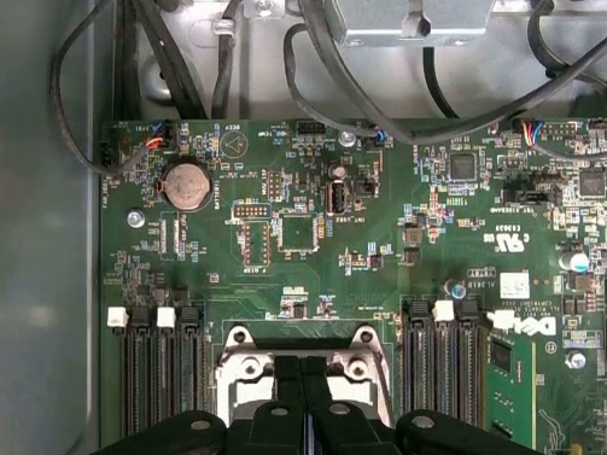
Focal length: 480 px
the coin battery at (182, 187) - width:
2cm
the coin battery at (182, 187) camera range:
21cm
